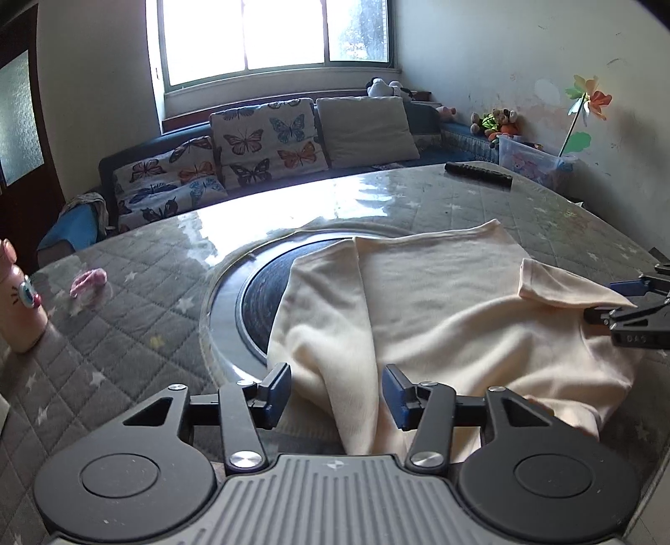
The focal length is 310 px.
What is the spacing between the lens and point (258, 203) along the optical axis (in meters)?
0.536

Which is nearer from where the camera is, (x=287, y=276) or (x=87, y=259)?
(x=287, y=276)

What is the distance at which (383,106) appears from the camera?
5.711 feet

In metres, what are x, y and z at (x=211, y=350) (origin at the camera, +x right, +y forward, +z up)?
(-0.117, 0.270, -0.052)

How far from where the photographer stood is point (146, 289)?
34.7 cm

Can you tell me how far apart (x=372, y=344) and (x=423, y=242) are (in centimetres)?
20.0

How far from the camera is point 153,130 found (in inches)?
57.54

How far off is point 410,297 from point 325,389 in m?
0.145

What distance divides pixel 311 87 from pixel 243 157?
1214 mm

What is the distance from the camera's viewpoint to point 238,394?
9.5cm

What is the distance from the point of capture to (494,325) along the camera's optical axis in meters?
0.269

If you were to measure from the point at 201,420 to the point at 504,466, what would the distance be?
0.091m

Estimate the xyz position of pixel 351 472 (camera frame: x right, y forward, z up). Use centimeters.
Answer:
(0.3, 5.7, -3.7)

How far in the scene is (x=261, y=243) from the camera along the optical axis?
0.419 meters

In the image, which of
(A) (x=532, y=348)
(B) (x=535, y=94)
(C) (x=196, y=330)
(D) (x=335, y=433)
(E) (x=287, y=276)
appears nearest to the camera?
(D) (x=335, y=433)

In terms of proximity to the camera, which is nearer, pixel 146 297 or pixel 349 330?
pixel 349 330

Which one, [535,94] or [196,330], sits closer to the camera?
[196,330]

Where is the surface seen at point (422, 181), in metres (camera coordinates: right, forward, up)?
(0.176, 0.595, 0.234)

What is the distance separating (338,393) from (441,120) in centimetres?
236.3

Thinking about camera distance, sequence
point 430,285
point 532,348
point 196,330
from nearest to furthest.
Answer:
1. point 532,348
2. point 196,330
3. point 430,285

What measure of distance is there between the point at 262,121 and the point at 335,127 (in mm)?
450

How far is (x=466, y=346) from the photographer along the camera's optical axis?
0.253 m

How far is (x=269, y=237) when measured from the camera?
0.429m
